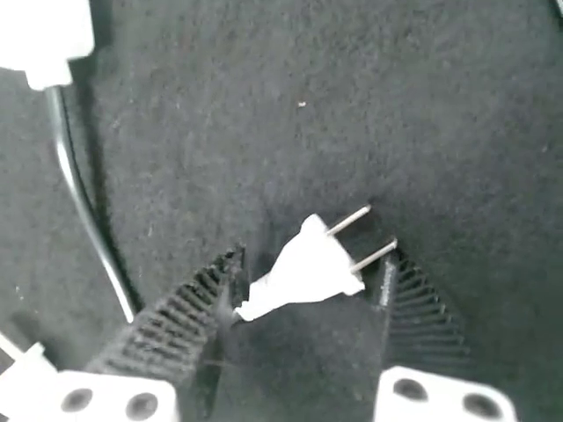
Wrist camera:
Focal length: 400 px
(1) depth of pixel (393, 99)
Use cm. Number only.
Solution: 11.2
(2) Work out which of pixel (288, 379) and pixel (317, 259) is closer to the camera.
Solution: pixel (317, 259)
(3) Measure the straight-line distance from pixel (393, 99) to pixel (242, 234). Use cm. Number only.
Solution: 6.1
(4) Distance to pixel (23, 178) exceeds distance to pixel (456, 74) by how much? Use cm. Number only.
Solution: 3.3
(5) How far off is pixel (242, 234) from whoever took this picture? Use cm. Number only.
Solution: 12.9
